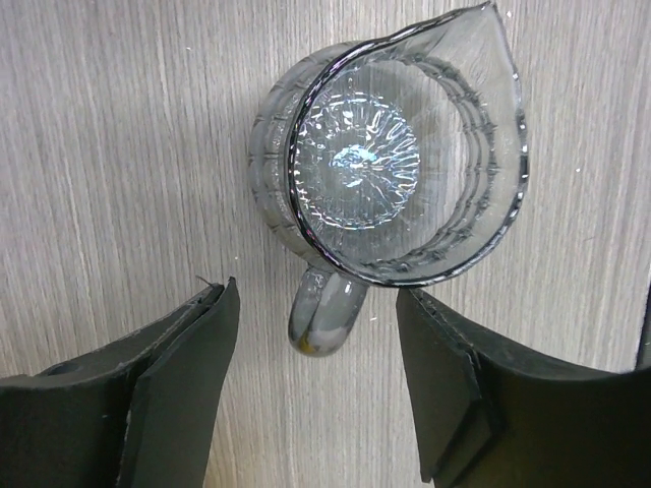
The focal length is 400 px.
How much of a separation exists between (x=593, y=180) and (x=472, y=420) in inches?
8.12

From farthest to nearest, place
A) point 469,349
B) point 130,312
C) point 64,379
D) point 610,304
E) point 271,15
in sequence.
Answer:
point 610,304 → point 130,312 → point 271,15 → point 469,349 → point 64,379

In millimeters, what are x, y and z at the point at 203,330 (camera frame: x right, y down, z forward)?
(-34, 23, 110)

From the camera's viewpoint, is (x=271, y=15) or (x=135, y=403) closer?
(x=135, y=403)

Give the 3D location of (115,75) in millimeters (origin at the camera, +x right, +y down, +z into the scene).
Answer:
(-102, -82, 191)

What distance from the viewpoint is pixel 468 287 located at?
234 millimetres

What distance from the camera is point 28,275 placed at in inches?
8.16

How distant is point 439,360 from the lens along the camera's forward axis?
0.099 m

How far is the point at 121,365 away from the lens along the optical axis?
73mm

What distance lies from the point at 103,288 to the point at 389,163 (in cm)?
16.7

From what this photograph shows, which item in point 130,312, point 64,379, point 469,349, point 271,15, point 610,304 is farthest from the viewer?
point 610,304

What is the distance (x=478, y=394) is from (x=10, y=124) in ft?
0.763

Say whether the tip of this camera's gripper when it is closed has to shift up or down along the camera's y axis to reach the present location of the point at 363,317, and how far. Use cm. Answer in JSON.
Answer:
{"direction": "down", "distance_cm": 2.3}

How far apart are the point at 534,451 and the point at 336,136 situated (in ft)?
0.567

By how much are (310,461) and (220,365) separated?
155 mm

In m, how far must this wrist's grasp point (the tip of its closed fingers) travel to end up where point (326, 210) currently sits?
0.075

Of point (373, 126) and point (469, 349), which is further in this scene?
point (373, 126)

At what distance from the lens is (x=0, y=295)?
0.683ft

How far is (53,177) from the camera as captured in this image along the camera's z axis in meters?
0.198

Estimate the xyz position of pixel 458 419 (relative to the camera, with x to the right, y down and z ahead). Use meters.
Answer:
(0.029, 0.038, 0.087)

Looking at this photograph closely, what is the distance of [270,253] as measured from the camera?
0.218 meters

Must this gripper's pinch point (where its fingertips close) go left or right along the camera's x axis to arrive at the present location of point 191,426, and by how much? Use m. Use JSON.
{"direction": "left", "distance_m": 0.031}

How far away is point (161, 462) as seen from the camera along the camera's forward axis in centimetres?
8.1

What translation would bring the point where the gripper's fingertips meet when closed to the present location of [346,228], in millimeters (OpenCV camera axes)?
(14, -28, 67)

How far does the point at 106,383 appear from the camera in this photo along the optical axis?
0.199ft

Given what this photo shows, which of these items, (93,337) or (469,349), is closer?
(469,349)

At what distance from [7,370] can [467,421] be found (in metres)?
0.247
